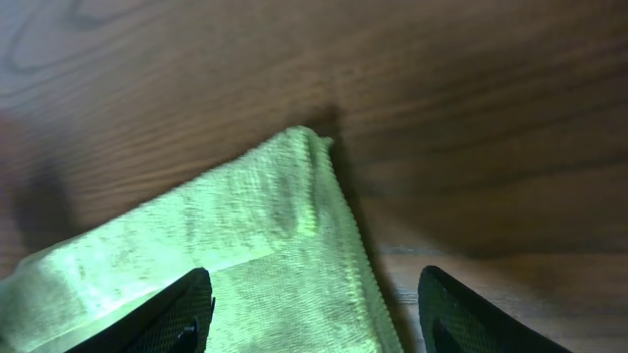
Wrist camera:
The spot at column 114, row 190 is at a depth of 22.2 centimetres.
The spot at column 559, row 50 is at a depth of 11.2 centimetres.
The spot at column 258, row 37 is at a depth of 17.4 centimetres.
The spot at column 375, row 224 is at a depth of 13.8 centimetres.
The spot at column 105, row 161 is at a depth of 22.9 centimetres.
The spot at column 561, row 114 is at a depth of 11.1 centimetres.
